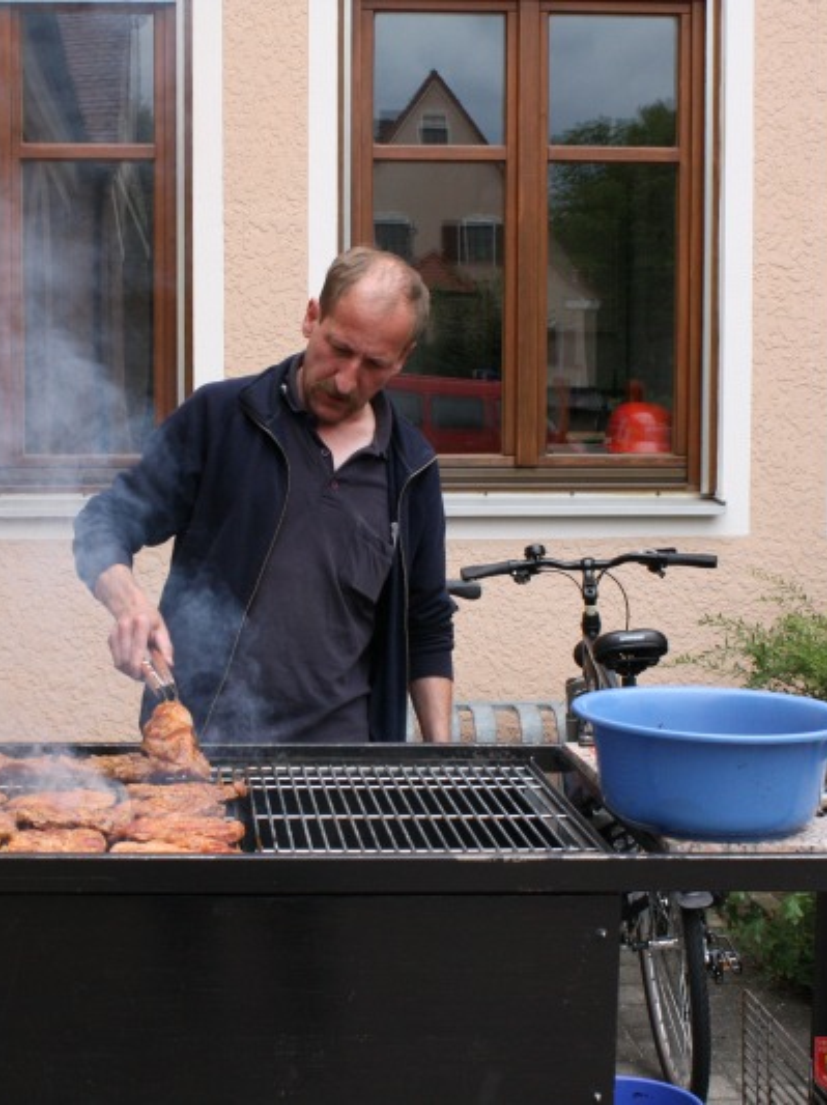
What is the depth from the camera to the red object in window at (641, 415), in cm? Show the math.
Edges: (638, 380), (638, 455)
Real span parallel to the image plane ≈ 30.2 cm
Apparent span = 455 − 380 = 75 px
Focal length ≈ 1510 px
Depth = focal length × real span / apparent span = 1510 × 30.2 / 75 = 608.0 cm
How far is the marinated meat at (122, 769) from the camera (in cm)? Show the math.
Edges: (88, 761), (166, 774)
Real span parallel to the image plane ≈ 16.1 cm
Apparent span = √((166 − 88)² + (774 − 761)²) = 79 px
Depth = focal length × real span / apparent span = 1510 × 16.1 / 79 = 307.7 cm
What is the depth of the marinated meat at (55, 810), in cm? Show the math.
Edges: (6, 806), (117, 812)
Real span parallel to the image plane ≈ 20.3 cm
Apparent span = √((117 − 6)² + (812 − 806)²) = 111 px
Depth = focal length × real span / apparent span = 1510 × 20.3 / 111 = 276.2 cm
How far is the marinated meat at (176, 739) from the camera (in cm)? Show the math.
Edges: (176, 700), (176, 776)
Real span parallel to the image plane ≈ 15.1 cm
Apparent span = 776 − 700 = 76 px
Depth = focal length × real span / apparent span = 1510 × 15.1 / 76 = 300.0 cm
